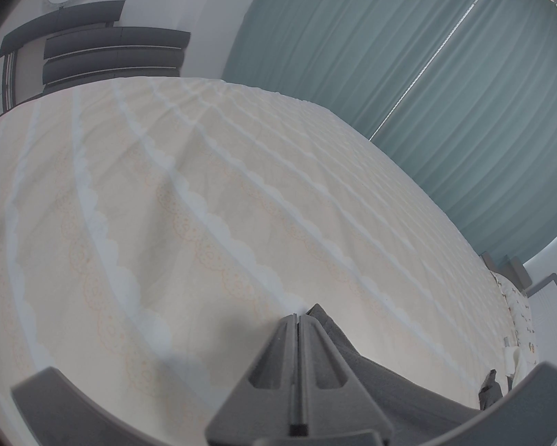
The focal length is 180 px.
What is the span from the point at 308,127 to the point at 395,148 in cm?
98.8

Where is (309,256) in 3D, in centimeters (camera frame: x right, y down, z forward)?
(2.8, 3.0, 15.5)

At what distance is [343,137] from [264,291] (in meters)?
0.604

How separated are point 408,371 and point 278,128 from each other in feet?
1.359

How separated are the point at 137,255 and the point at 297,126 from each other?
0.413m

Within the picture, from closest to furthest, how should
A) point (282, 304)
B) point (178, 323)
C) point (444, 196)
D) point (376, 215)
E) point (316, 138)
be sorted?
point (178, 323)
point (282, 304)
point (376, 215)
point (316, 138)
point (444, 196)

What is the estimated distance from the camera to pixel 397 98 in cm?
87.3

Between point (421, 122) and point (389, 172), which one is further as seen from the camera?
point (421, 122)

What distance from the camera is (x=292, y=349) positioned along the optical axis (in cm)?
6.5

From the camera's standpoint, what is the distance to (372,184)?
1.198ft

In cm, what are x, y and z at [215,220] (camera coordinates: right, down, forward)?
(-5.0, -0.2, 13.8)

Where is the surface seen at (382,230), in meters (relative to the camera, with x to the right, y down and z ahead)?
(0.160, 0.012, 0.246)

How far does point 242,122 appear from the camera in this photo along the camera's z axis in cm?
28.3

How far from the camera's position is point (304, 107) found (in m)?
0.641

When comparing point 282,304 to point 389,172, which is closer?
point 282,304

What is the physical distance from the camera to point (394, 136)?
3.299 feet

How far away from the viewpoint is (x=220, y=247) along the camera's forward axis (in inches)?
4.98

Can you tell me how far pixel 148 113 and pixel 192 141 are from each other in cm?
9.5

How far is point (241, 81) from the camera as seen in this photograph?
1.491m

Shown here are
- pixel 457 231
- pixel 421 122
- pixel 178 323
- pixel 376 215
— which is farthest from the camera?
pixel 421 122

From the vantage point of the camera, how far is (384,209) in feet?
0.991

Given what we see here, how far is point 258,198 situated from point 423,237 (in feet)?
1.249

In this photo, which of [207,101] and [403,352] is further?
[207,101]
